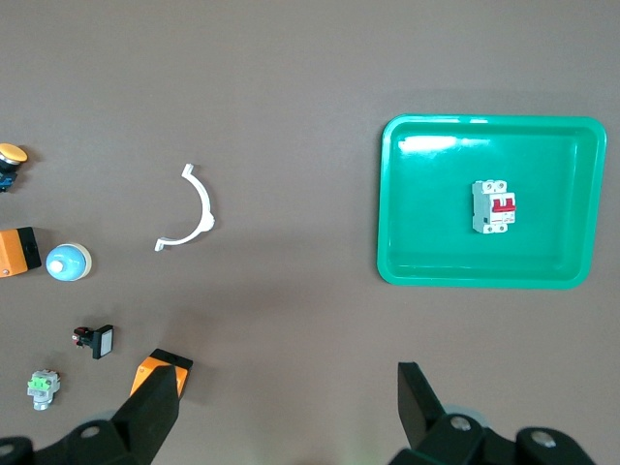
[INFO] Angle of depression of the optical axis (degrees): 81
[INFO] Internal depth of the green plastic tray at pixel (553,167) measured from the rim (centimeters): 2.7
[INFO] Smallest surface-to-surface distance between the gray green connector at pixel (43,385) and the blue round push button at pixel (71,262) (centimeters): 18.3
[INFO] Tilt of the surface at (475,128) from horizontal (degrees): 54
